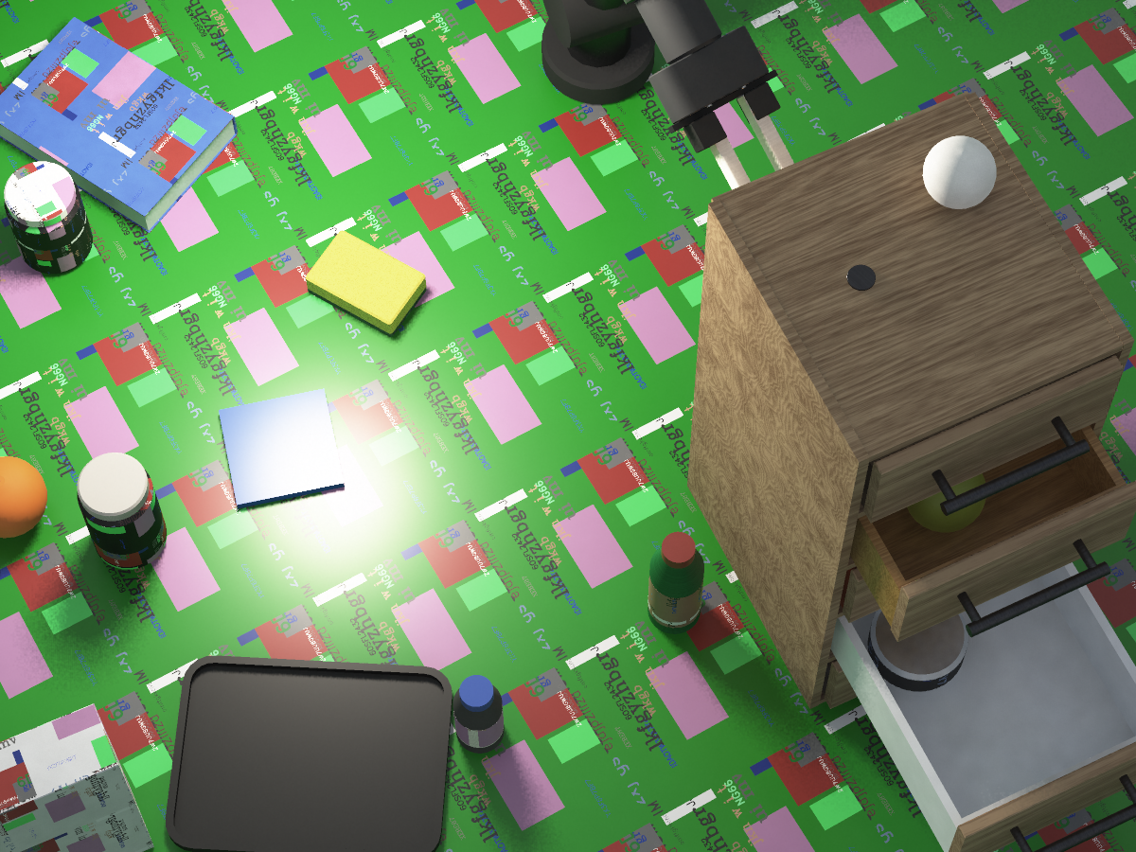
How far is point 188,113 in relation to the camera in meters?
2.847

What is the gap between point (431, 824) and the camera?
8.358 ft

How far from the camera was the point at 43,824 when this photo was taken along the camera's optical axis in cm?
238.6

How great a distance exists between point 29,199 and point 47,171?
3.4 cm

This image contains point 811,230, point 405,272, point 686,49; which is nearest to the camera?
point 811,230

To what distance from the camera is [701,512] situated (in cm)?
268.5

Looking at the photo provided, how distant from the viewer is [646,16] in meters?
2.408

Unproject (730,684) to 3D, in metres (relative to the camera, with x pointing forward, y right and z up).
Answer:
(2.608, 0.149, -0.237)

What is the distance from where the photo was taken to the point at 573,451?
271.5cm

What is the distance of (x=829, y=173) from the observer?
2.244m

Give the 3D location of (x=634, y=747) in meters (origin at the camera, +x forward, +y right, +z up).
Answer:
(2.582, 0.060, -0.291)

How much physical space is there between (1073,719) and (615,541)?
0.467m

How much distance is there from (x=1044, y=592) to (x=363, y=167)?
92.7 centimetres

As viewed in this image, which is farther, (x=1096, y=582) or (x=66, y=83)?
(x=66, y=83)

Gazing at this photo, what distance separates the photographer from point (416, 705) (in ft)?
8.522

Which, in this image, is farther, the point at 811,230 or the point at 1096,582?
the point at 1096,582

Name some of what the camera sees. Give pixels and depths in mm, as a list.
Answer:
- can (918, 653): 2460 mm
- sponge (366, 283): 2764 mm

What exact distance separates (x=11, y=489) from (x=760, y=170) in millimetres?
805
